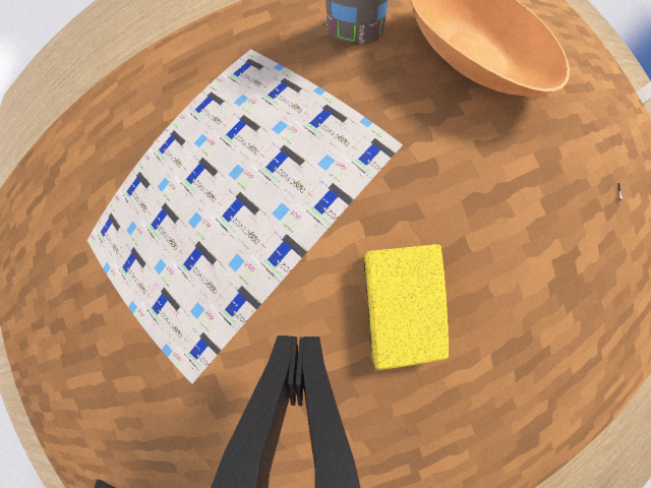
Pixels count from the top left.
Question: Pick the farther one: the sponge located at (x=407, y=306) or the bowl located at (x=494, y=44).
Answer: It's the bowl.

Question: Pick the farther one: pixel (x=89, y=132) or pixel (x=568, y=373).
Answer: It's pixel (x=89, y=132).

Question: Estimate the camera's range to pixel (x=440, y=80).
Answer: Estimated at 238 mm.

